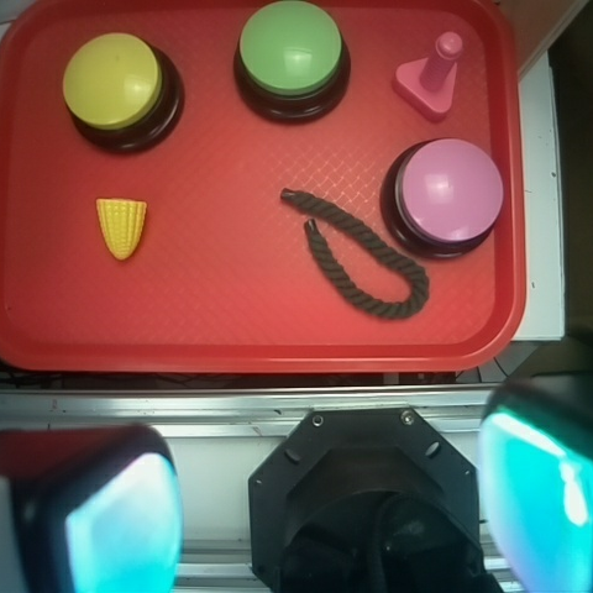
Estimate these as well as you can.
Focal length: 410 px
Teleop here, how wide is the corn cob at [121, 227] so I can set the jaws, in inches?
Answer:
Approx. 1.1 inches
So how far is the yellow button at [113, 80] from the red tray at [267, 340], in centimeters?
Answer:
Approx. 21.3 centimeters
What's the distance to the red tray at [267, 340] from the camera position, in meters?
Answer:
Approx. 0.303 meters
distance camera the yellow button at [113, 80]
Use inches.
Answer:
Approx. 10.6 inches
